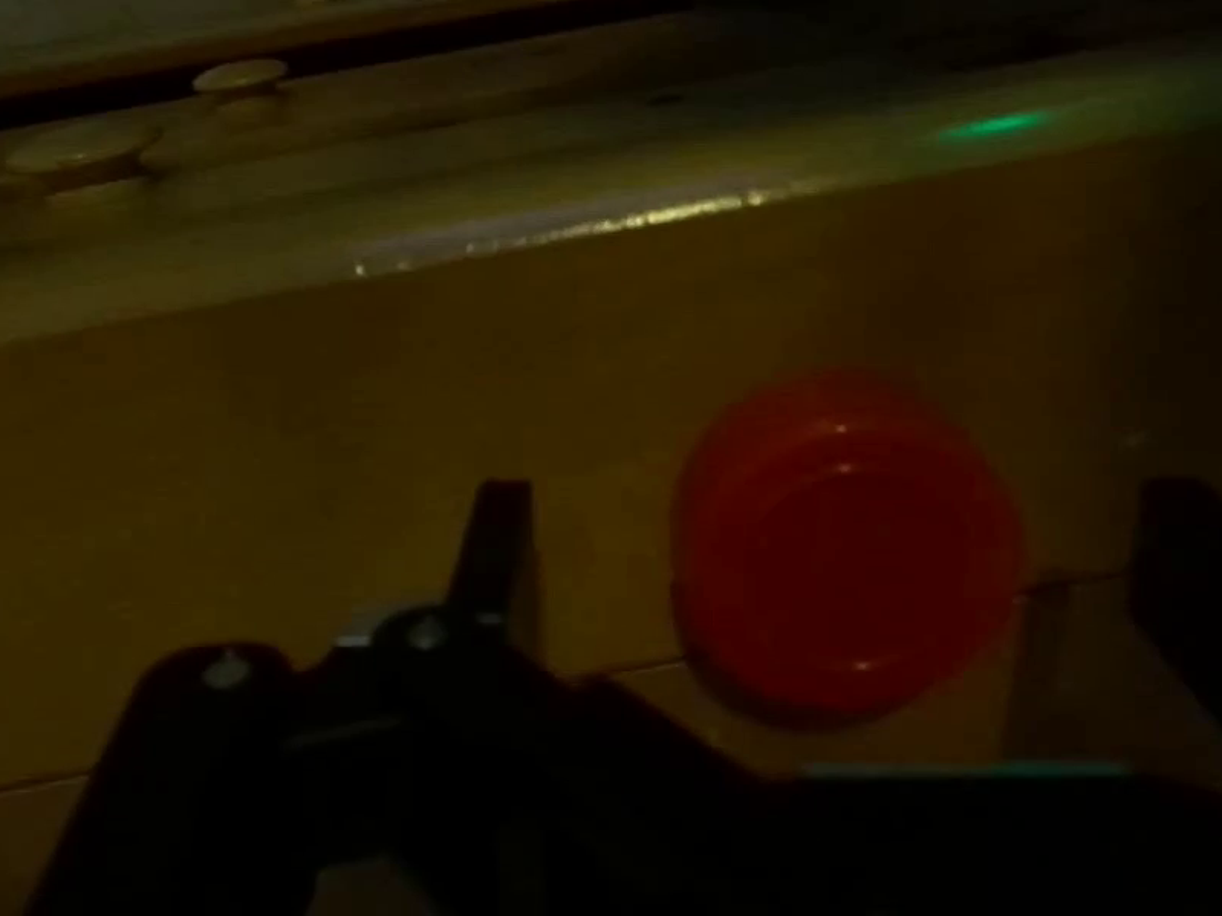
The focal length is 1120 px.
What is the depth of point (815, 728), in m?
0.215
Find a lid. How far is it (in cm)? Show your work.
Position in the image: (848, 528)
Endpoints: (675, 546), (1020, 546)
Span in the image = 1020 - 675 = 345 px
Real span: about 5.7 cm
Distance from the camera = focal length * real span / span in the image = 1120 * 5.7 / 345 = 18.5 cm
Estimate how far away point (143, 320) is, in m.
0.168
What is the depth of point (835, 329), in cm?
17.9
